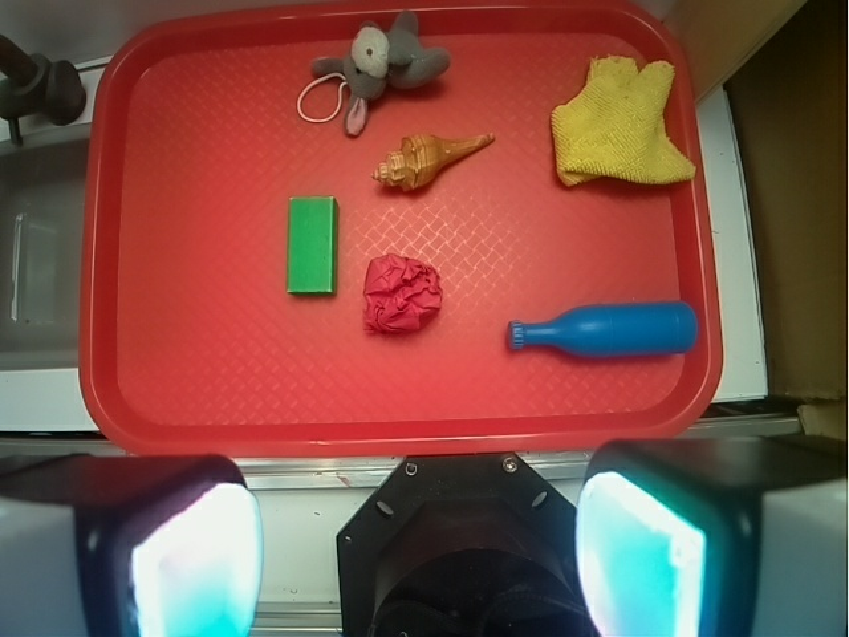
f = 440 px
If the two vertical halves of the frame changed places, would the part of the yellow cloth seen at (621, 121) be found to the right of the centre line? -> No
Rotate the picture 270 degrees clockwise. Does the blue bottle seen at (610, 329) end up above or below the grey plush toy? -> Above
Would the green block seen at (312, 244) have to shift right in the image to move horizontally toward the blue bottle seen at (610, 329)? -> Yes
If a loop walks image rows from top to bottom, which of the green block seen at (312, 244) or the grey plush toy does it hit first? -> The grey plush toy
